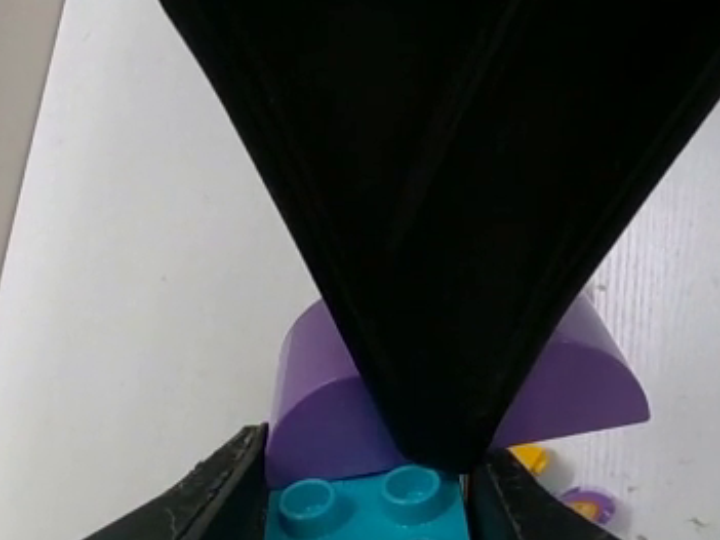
Operator: The spot at pixel (483,495) is less than 5.5 centimeters from camera, true? (Y/N)
Robot: N
Operator: How far off is the spot at pixel (483,247) from whoever took this picture? A rough figure will do.
Robot: 11 centimeters
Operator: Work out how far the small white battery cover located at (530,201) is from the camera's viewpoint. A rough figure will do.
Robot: I can't tell, because I don't see any small white battery cover.
Operator: depth of the purple brick located at (331,407)
A rough figure will do.
Robot: 12 centimeters
